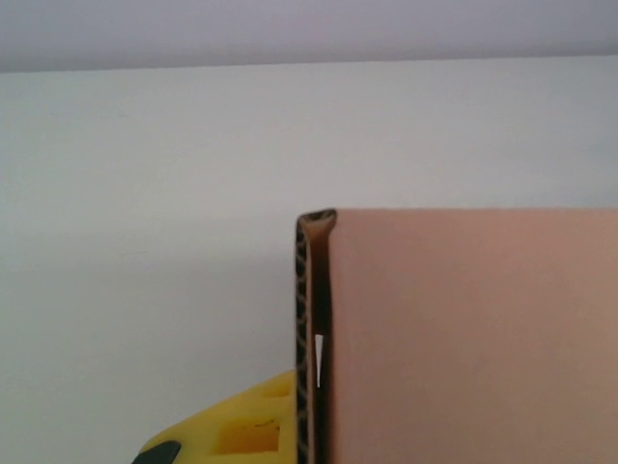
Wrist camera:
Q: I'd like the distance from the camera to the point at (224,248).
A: ~31.5 centimetres.
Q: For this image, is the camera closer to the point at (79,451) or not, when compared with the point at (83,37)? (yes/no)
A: Yes.
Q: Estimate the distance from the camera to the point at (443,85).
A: ~52.5 centimetres.
